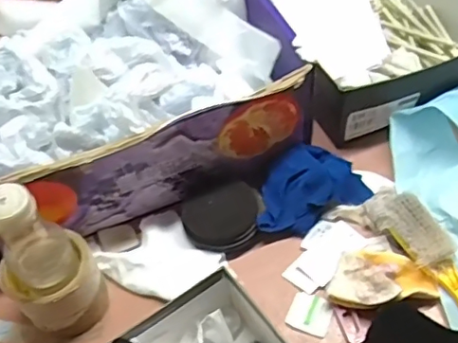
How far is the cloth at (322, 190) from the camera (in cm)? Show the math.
Opposite edges: (261, 193), (372, 193)
Actual size ≈ 13.4 cm
Size in pixels = 372 − 261 = 111 px
Focal length ≈ 560 px
Distance = focal length × actual size ÷ size in pixels = 560 × 13.4 ÷ 111 = 67.6 cm
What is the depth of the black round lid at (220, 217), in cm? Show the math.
Opposite edges: (180, 216), (258, 216)
Actual size ≈ 9.1 cm
Size in pixels = 258 − 180 = 78 px
Distance = focal length × actual size ÷ size in pixels = 560 × 9.1 ÷ 78 = 65.3 cm
